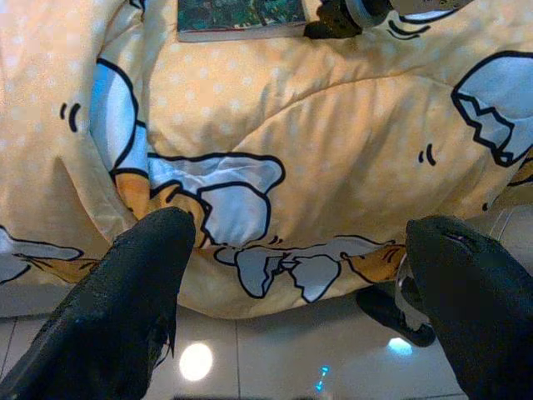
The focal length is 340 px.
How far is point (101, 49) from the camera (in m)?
0.316
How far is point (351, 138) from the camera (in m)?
0.357
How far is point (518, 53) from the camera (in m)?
0.346
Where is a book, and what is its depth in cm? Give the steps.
Location: (204, 20)
Endpoints: (178, 20), (306, 20)
Apparent size = 306 - 178 = 128 px
Real size ≈ 13.8 cm
Distance = focal length · real size / apparent size = 340 · 13.8 / 128 = 36.7 cm
